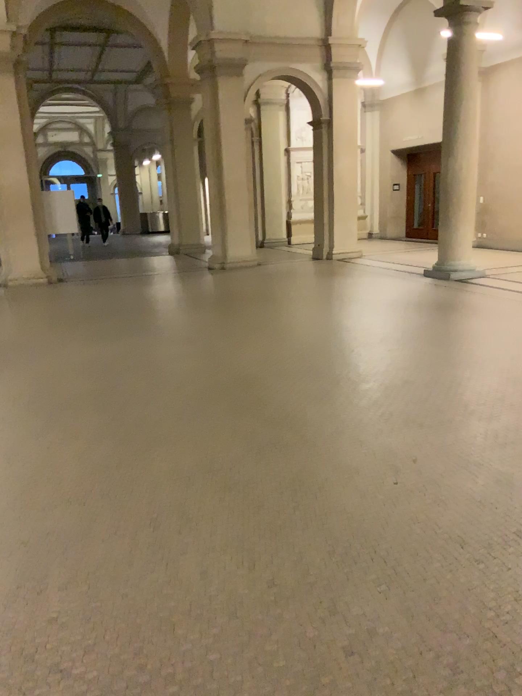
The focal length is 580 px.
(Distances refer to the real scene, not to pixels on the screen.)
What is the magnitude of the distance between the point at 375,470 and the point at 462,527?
0.64 m

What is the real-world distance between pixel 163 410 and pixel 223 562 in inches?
75.0

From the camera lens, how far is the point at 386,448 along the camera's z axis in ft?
11.2

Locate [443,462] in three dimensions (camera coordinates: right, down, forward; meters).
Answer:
(1.02, 0.68, 3.22)

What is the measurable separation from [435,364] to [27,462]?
326 centimetres

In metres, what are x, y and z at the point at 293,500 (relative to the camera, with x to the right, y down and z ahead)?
(0.17, 0.81, 2.91)

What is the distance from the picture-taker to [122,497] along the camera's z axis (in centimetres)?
301

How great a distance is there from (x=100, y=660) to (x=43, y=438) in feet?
7.04

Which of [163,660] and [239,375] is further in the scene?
[239,375]

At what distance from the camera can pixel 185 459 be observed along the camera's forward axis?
3.42 metres

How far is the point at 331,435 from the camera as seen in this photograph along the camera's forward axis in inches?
144

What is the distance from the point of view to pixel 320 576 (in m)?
2.33

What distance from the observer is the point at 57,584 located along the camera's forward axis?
2.34 meters

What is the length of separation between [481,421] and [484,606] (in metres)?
1.80

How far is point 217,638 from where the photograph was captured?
6.63ft

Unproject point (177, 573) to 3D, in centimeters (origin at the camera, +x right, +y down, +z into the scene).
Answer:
(-34, 96, 238)

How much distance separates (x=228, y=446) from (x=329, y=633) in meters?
1.67

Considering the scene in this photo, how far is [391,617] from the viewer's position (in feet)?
6.84

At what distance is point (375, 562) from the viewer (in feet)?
7.86
